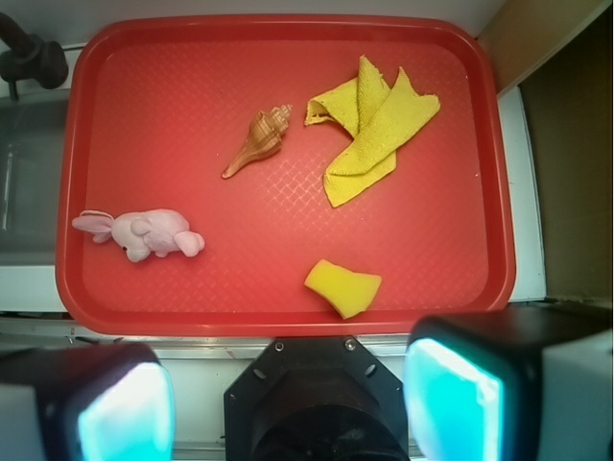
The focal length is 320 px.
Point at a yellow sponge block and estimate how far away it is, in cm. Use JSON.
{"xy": [343, 288], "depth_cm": 25.6}
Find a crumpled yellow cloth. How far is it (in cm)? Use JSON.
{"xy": [372, 124], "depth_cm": 27.5}
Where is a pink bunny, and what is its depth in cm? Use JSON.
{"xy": [142, 231], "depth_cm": 24.6}
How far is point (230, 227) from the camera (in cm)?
28.6
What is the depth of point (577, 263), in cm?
25.9
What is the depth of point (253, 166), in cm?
29.1
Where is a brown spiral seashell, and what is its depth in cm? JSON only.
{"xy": [259, 142], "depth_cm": 27.1}
